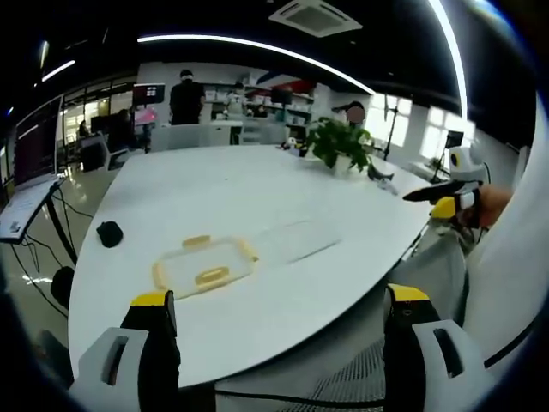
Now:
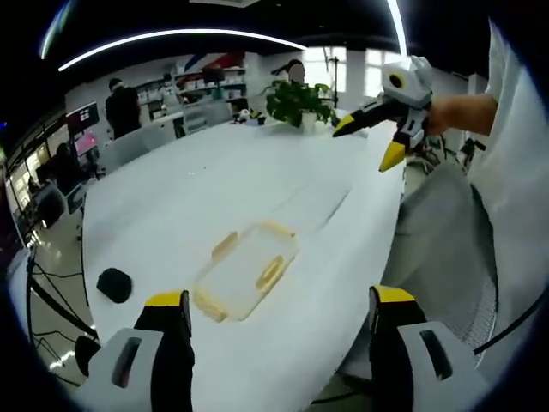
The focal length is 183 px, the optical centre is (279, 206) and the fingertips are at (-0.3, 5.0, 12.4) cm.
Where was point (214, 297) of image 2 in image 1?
[165, 273]
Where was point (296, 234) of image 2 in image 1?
[259, 259]
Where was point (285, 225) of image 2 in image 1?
[253, 248]
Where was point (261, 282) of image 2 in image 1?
[199, 279]
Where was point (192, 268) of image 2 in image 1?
[166, 248]
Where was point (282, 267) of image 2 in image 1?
[228, 278]
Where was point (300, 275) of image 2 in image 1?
[238, 292]
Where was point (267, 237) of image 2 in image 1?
[234, 251]
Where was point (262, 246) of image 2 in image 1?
[225, 256]
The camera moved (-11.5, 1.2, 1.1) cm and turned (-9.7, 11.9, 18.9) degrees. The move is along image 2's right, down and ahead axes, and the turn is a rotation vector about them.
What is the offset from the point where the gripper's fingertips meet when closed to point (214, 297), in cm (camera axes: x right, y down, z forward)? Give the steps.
Same point in image 1: (165, 273)
Lens distortion: too large to triangulate
Depth by eye ≈ 24.0 cm
Right of the camera ≈ -9.9 cm
Down from the camera ≈ 13.8 cm
From the fingertips = (right, down, depth) - fingertips = (-9.9, 13.8, 24.0) - (-0.3, 5.0, 12.4) = (-9.6, 8.8, 11.6) cm
Between the fingers? no
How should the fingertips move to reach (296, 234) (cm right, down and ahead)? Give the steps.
Same point in image 1: (259, 259)
Lens distortion: small
Corrected for the turn = (259, 259) rotated by (9.7, -11.9, -18.9) degrees = (235, 238)
Shift in x = 235 - 296 = -61 px
Pixels from centre = 235 - 279 = -44 px
Depth = (focal length * move right - pixels from centre * move ahead) / shift = (183 * (-11.5) - (-44) * 1.1) / (-61) = (-2104.5 - (-48.4)) / (-61) = -2056.1 / (-61) = 33.7 cm
Right of the camera = (x - centre x) * depth / focal length = (296 - 279) * 33.7 / 183 = 3.1 cm
Down from the camera = (y - centre y) * depth / focal length = (234 - 206) * 33.7 / 183 = 5.2 cm
From the fingertips = (right, down, depth) - fingertips = (3.1, 5.2, 33.7) - (-0.3, 5.0, 12.4) = (3.4, 0.2, 21.3) cm
Between the fingers? no
